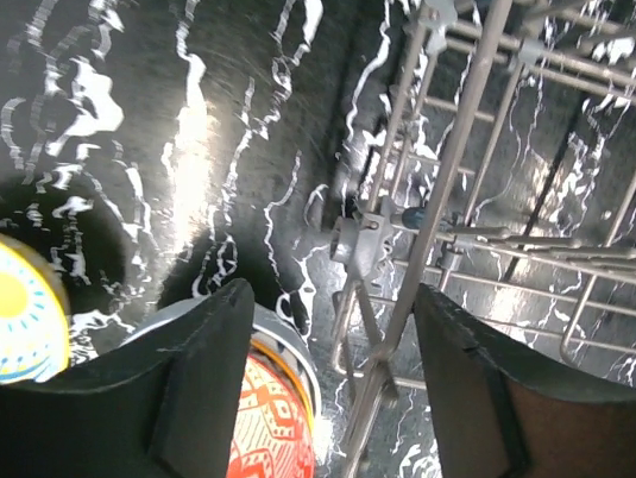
### What is the true 3D distance from the spot at pixel x=444, y=369 to the spot at pixel x=533, y=93? Answer in a sentence.
The segment joining the spot at pixel x=444, y=369 and the spot at pixel x=533, y=93 has a length of 21.8 centimetres.

### What's the depth of the spot at pixel x=474, y=451 in this frame? Answer in a sentence.
In this image, the depth of the spot at pixel x=474, y=451 is roughly 8.9 centimetres.

### Compared with the spot at pixel x=444, y=369, is the spot at pixel x=214, y=127 farther from the camera? (yes/no)
yes

### What's the range from the camera to the spot at pixel x=533, y=93? Answer in a sentence.
Relative to the camera, the spot at pixel x=533, y=93 sits at a depth of 26.8 centimetres.

### From the camera, how far is the spot at pixel x=295, y=89? Answer in a sentence.
The spot at pixel x=295, y=89 has a depth from the camera of 26.4 centimetres.

